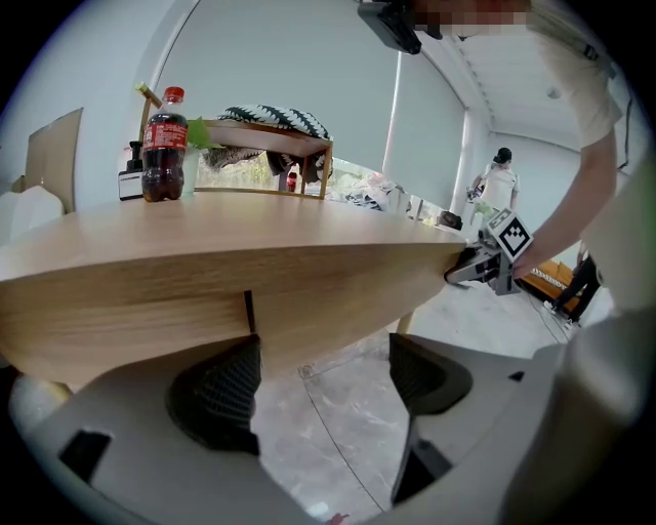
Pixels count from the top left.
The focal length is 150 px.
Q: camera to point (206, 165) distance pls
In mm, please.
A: 547
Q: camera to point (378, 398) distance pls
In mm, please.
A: 356
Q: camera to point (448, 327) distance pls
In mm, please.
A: 669
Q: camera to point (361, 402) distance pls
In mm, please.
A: 343
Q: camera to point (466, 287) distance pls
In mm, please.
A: 1183
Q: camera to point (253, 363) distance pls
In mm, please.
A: 69
